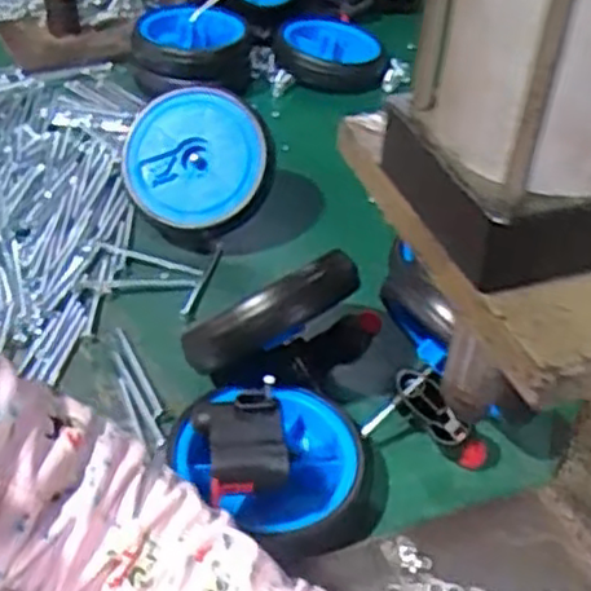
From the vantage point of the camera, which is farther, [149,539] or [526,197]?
[149,539]

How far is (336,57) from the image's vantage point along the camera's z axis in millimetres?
1021

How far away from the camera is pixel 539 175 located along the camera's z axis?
24.5 centimetres

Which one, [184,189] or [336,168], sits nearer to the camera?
[184,189]

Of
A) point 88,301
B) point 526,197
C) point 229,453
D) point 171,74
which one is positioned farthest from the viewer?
point 171,74

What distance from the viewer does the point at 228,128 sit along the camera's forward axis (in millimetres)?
736

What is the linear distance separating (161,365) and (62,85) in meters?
0.451

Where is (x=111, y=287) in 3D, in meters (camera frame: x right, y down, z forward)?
(-0.152, -0.007, 0.720)

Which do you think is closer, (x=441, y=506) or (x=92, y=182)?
(x=441, y=506)

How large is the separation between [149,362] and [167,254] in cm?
13.1

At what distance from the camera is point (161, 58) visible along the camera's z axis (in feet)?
3.085

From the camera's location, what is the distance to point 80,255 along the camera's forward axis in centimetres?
75.7

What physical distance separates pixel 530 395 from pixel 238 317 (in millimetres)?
368

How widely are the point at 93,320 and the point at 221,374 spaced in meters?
0.135

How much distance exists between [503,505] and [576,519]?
4.5 cm

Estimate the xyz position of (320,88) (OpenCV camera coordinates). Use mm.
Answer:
(28, -240, 993)

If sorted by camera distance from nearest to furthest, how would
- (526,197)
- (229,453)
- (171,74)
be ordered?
(526,197)
(229,453)
(171,74)

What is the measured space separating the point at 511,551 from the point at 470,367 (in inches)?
10.23

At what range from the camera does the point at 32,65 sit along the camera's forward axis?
1.010 metres

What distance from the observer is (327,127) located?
3.174 feet

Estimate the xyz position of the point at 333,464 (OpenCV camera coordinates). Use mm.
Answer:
(25, 113, 592)

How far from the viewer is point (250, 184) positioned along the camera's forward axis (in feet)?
2.427

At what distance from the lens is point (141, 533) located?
34.4 centimetres
